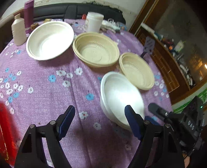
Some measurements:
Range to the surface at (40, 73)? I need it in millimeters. That's 174 mm.
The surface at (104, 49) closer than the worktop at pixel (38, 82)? no
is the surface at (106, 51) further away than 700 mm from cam no
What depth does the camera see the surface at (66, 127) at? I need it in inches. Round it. Close to 3 in.
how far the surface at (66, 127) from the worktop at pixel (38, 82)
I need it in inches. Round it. Close to 6 in.
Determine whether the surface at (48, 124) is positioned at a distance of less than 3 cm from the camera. no
